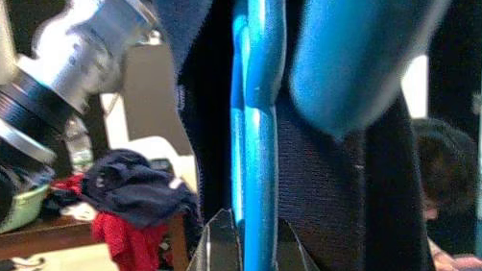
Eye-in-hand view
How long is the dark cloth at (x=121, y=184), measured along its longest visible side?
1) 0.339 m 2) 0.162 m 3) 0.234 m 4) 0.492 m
3) 0.234 m
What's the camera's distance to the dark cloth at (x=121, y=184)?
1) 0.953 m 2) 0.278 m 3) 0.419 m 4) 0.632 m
1) 0.953 m
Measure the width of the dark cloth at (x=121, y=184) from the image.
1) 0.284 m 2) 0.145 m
2) 0.145 m
